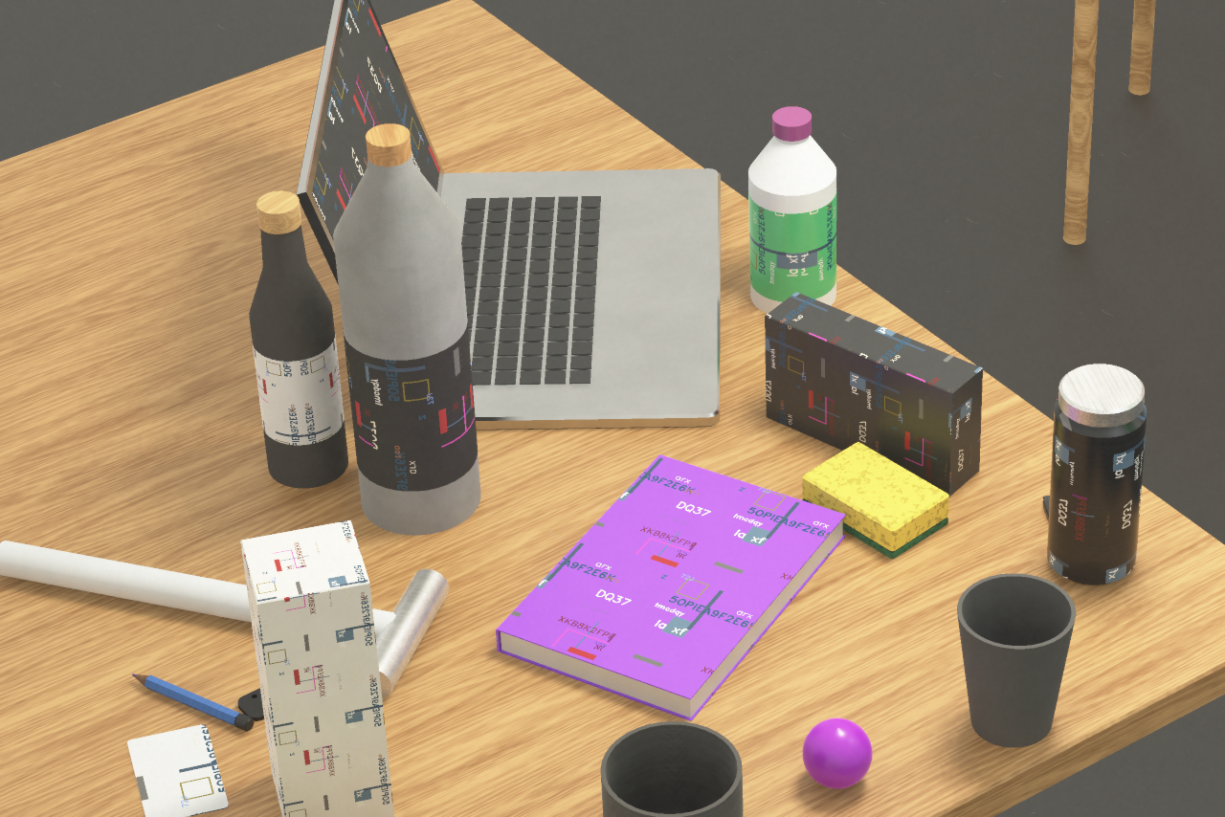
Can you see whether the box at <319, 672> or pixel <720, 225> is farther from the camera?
Pixel <720, 225>.
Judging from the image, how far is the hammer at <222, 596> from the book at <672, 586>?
Around 0.31 m.
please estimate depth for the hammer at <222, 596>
Around 2.30 m.
